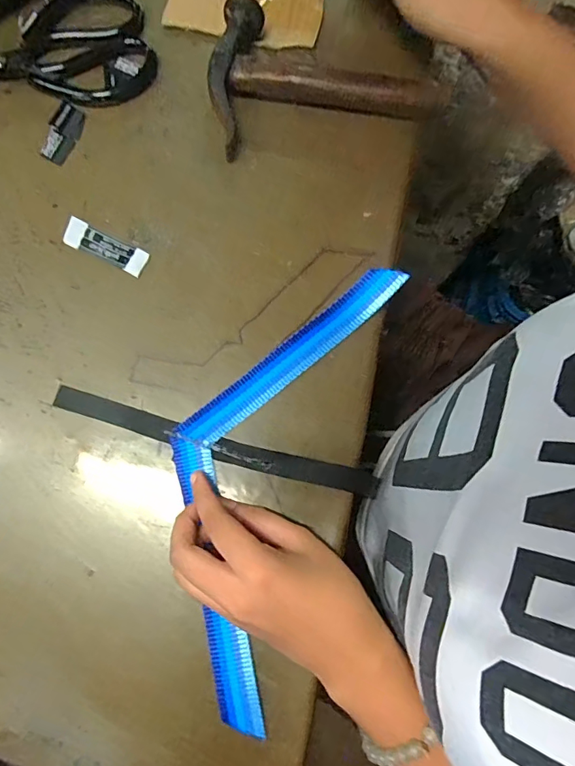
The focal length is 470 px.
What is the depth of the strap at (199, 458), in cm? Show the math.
Edges: (372, 269), (228, 726)
True size ≈ 31.9 cm
Size in pixels = √((372 − 228)² + (726 − 269)²) = 479 px
Depth = focal length × true size / size in pixels = 470 × 31.9 / 479 = 31.3 cm
